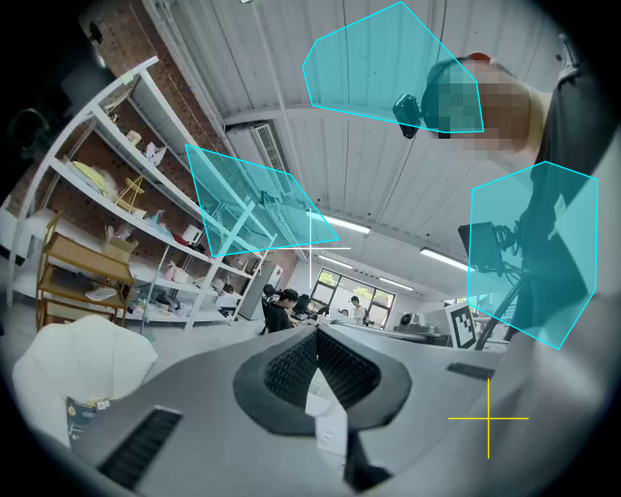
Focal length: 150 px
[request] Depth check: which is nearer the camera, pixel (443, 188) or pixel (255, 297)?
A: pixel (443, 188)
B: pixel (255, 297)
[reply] A
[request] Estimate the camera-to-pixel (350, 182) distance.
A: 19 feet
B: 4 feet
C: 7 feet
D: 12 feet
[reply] C
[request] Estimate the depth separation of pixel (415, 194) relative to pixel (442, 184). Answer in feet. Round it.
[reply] 1 foot.
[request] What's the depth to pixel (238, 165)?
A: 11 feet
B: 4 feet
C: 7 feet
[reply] C
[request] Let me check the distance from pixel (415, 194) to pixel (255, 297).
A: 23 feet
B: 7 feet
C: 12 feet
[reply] C
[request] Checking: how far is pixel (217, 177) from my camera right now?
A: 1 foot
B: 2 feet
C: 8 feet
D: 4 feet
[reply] D
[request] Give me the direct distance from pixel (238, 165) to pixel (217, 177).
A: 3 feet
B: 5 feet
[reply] A
